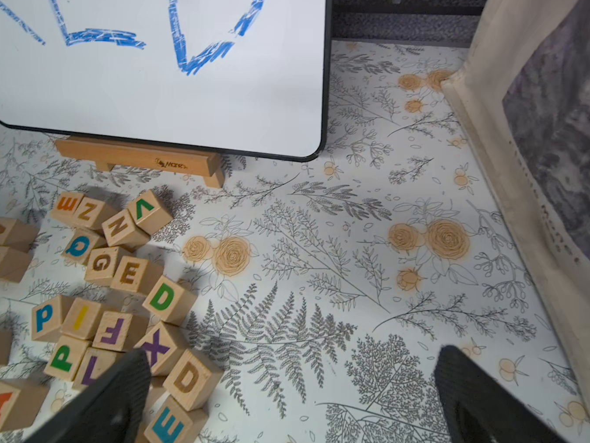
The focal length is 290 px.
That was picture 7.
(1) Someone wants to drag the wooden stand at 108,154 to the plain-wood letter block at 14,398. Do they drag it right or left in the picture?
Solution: Left.
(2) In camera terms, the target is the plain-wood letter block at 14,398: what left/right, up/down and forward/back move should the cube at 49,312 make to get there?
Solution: 0.4 cm to the left / 5.5 cm down / 3.0 cm back.
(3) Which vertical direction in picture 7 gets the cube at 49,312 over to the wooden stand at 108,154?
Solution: Up.
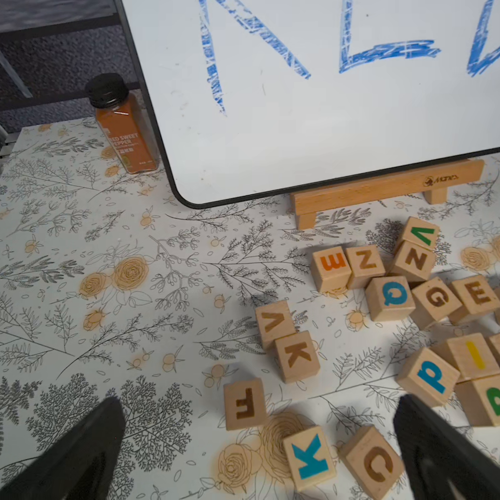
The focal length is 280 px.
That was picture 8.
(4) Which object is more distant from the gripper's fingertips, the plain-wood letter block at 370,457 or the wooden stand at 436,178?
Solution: The wooden stand.
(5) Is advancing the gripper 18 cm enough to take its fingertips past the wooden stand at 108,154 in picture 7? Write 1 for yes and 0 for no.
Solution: 0
